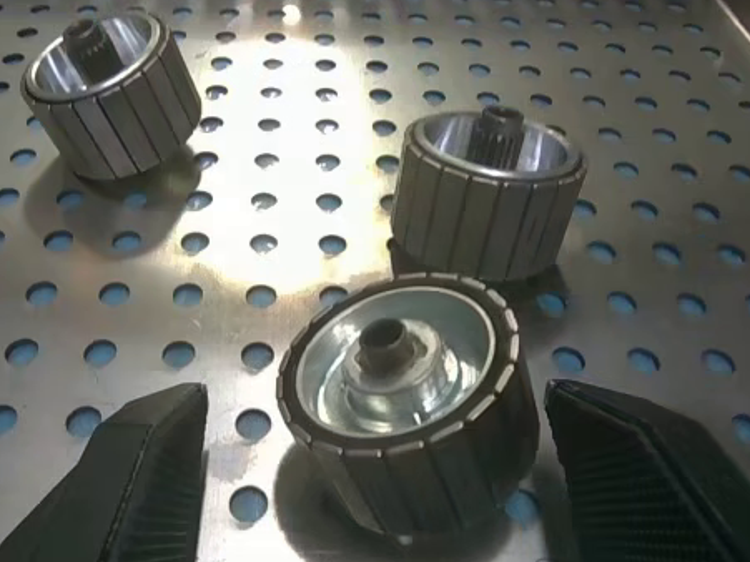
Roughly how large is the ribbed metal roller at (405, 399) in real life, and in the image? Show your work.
Real size: about 4.0 cm
Endpoints: (380, 283), (435, 533)
Size in the image = sqrt((435 - 380)^2 + (533 - 283)^2) = 256 px
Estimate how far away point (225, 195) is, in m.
0.152
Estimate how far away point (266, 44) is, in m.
0.194
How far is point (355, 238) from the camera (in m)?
0.144
